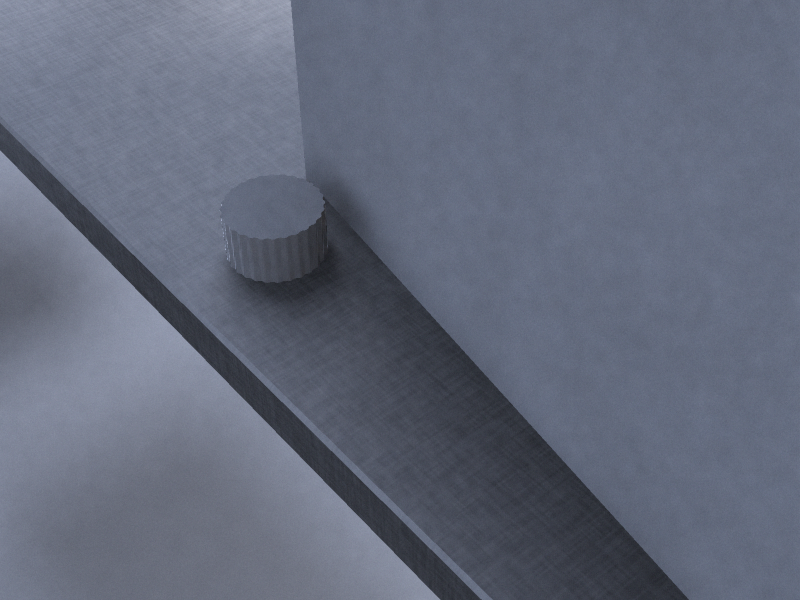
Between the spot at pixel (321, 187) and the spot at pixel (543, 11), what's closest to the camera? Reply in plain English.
For the spot at pixel (321, 187) versus the spot at pixel (543, 11), closer to the camera is the spot at pixel (543, 11).
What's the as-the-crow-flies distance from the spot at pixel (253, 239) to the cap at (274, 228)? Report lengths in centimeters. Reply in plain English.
A string stretched from the spot at pixel (253, 239) to the cap at (274, 228) would measure 1.1 cm.
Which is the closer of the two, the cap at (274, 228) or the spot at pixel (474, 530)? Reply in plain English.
From the camera's viewpoint, the closer of the cap at (274, 228) and the spot at pixel (474, 530) is the spot at pixel (474, 530).
